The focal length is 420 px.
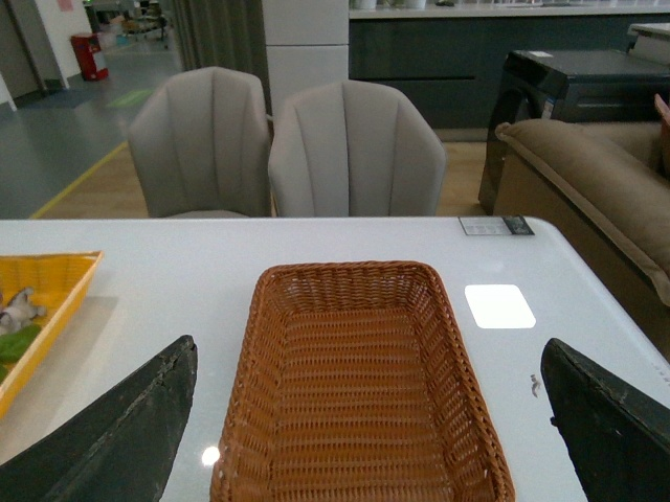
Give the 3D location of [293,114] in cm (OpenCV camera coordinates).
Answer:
(-10.7, -36.7, 108.0)

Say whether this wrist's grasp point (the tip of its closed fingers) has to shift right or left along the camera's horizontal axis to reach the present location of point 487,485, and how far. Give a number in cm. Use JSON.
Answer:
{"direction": "right", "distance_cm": 11.8}

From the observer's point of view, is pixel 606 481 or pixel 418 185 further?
pixel 418 185

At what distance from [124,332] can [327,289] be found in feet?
0.949

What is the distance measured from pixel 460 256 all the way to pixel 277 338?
0.373m

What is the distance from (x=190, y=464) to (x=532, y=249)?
0.649 m

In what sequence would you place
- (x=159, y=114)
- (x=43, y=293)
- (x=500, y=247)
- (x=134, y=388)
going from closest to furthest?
(x=134, y=388) < (x=43, y=293) < (x=500, y=247) < (x=159, y=114)

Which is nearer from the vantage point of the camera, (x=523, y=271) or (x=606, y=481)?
(x=606, y=481)

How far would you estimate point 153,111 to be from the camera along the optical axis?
4.202 feet

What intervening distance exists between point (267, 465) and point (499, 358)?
1.026ft

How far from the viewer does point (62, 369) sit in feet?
1.708

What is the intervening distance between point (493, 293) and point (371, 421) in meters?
0.312

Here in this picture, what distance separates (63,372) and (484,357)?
530 mm

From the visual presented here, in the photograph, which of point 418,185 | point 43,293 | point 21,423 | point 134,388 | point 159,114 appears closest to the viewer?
point 134,388

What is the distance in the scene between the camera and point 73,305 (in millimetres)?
574

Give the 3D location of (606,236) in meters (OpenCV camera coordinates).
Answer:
(0.677, -0.047, 1.029)

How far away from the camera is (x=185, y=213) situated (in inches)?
57.28

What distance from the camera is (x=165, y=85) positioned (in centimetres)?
129.2

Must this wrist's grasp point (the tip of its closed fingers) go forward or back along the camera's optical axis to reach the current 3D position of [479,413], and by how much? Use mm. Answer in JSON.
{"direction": "forward", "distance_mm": 283}

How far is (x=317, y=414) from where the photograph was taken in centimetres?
44.7

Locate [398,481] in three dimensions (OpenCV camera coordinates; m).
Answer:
(0.060, 0.212, 0.389)

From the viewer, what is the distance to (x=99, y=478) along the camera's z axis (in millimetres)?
65

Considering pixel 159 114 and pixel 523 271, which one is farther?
pixel 159 114

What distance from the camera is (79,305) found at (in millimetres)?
597

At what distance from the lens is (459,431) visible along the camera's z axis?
1.314 ft

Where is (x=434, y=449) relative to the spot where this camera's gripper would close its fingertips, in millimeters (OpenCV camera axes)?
(93, 172, 315)

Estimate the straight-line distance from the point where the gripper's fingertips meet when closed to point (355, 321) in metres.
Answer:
0.472
